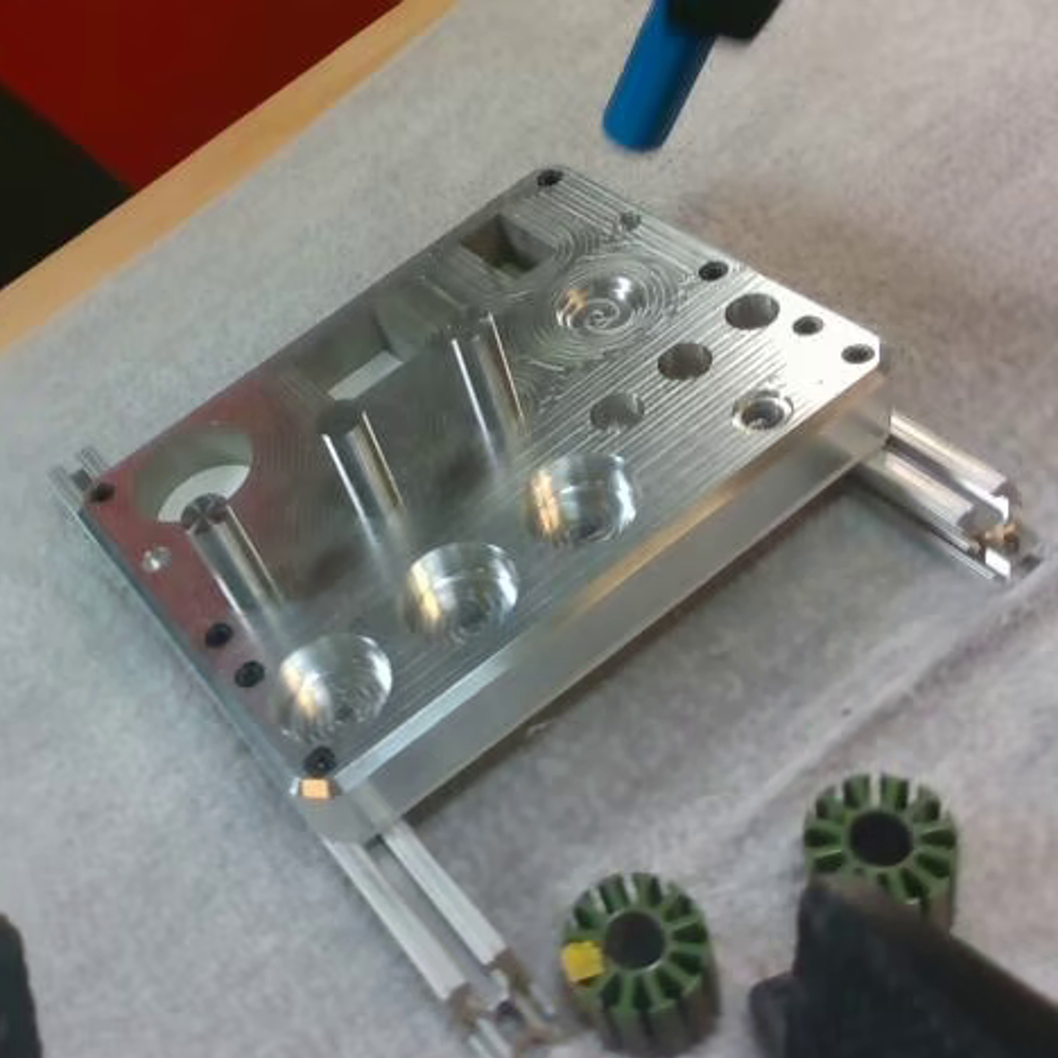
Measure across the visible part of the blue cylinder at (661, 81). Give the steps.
Actual size: about 1.6 cm
Endpoints: (627, 65), (688, 93)
Size in the image = sqrt((688 - 627)^2 + (93 - 65)^2) = 67 px
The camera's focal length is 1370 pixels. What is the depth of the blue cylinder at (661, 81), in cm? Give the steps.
Depth = focal length * actual size / size in the image = 1370 * 1.6 / 67 = 32.7 cm
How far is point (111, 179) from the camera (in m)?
1.074
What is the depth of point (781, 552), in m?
0.480
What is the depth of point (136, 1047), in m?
0.437
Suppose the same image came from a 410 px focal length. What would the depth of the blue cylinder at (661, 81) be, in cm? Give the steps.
Depth = focal length * actual size / size in the image = 410 * 1.6 / 67 = 9.8 cm
